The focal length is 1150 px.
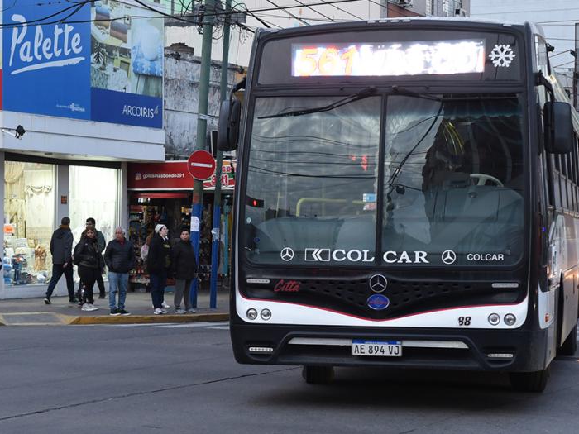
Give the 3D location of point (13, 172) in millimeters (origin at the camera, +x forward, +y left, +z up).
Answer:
(26403, 6330, 1025)

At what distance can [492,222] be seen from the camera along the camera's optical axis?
9466 mm

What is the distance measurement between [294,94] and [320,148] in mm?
541

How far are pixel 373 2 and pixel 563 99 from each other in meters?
33.7

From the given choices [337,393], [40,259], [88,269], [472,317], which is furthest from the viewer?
[40,259]

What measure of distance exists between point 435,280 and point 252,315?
1592mm

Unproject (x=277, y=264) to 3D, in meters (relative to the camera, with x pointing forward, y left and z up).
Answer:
(9.72, 0.10, -0.41)

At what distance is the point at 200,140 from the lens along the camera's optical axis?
23.6 m

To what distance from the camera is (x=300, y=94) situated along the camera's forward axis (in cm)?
991

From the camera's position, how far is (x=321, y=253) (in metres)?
9.63

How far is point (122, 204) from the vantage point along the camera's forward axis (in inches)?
1167

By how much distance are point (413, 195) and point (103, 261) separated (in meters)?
15.8

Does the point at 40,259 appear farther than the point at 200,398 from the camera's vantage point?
Yes

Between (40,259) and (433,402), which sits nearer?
(433,402)

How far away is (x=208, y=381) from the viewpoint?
473 inches

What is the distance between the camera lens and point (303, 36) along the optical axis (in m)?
10.1

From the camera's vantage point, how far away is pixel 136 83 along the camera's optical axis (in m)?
28.6

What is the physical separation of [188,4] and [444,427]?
3139cm

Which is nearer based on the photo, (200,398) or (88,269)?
(200,398)

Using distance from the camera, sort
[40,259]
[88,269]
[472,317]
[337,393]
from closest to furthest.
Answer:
[472,317] → [337,393] → [88,269] → [40,259]

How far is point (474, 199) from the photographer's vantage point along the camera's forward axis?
9.52 metres

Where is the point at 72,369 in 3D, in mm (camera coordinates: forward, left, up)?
(13186, 2490, -1745)

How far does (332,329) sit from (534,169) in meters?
2.14
